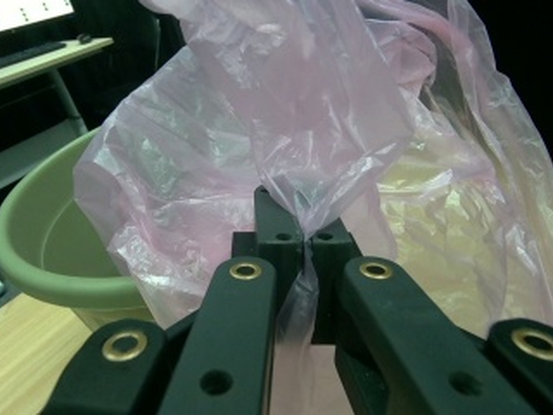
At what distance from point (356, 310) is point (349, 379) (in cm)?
1.6

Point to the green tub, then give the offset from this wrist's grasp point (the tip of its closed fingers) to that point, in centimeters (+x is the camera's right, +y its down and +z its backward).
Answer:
(52, 251), offset (-14.1, 1.9, -10.8)

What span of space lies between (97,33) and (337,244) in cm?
224.6

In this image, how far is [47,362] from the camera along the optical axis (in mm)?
351

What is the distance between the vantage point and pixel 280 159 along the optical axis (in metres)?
0.116

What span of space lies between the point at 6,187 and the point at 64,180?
2.020m

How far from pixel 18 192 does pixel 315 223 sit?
0.199 metres

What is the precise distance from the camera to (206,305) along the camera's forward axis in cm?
6.5

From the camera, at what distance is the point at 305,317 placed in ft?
0.287

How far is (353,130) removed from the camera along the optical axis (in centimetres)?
11.6

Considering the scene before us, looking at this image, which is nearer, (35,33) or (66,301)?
(66,301)

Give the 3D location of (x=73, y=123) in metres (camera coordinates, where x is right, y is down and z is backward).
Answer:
(-1.052, -0.434, -1.883)

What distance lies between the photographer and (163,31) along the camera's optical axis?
1729mm

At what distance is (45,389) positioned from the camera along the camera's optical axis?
0.327 meters

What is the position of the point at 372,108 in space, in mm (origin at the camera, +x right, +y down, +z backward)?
(29, -30, -115)

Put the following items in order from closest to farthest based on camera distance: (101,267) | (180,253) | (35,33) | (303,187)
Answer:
1. (303,187)
2. (180,253)
3. (101,267)
4. (35,33)

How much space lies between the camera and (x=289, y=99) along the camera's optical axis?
120mm

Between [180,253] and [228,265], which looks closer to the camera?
[228,265]
